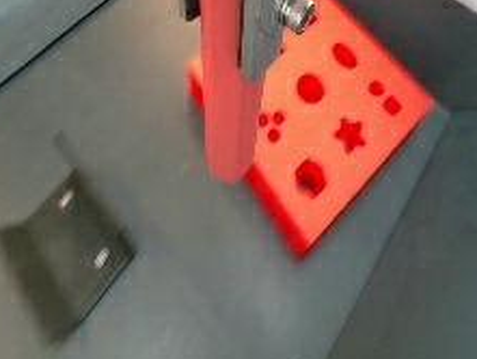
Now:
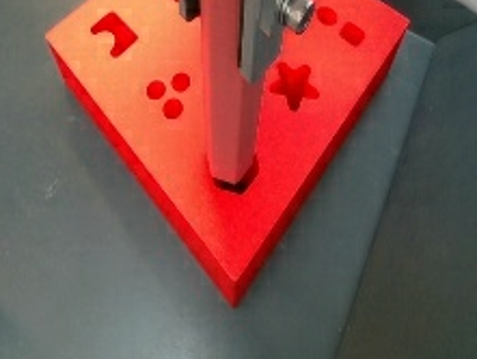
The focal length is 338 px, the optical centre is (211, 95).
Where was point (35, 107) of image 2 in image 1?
[170, 105]
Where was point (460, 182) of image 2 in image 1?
[447, 219]
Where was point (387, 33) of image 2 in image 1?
[416, 109]
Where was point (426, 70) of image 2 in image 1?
[441, 133]
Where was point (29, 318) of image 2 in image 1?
[177, 241]
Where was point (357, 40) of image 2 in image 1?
[396, 108]
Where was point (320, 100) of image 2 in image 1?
[366, 148]
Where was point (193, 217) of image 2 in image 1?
[285, 205]
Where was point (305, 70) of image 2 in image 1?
[358, 125]
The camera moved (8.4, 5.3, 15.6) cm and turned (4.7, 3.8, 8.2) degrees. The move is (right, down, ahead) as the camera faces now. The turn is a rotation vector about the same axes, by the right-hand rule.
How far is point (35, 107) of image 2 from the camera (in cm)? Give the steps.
In image 1: (170, 105)
Lens distortion: small
Without the rotation = (170, 105) rotated by (-4.7, -3.8, -8.2) degrees = (151, 141)
Disparity in x = 151 - 35 = 116 px
Pixels from centre = 151 - 211 = -60 px
Depth = (focal length * move right - pixels from centre * move ahead) / disparity = (338 * 8.4 - (-60) * 15.6) / 116 = (2839.2 - (-936)) / 116 = 3775.2 / 116 = 32.5 cm
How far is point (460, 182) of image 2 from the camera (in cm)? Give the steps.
In image 1: (447, 219)
Lens distortion: small, but non-square pixels can throw off triangulation
Estimated depth ~ 22.8 cm
